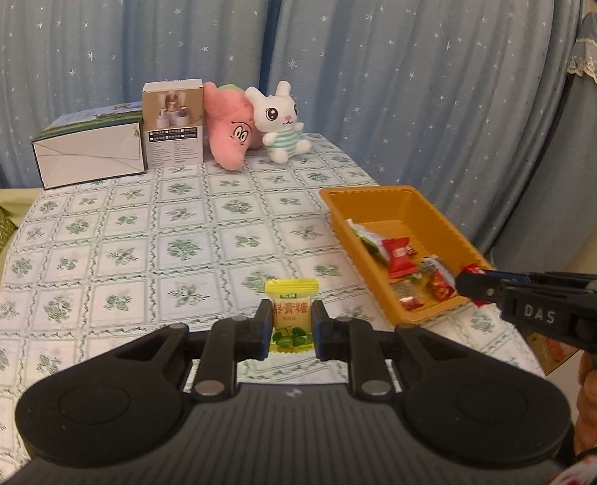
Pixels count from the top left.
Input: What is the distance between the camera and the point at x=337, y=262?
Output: Maybe 438 millimeters.
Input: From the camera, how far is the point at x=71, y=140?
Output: Depth: 425 millimeters.
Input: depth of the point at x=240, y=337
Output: That's 95 millimeters.
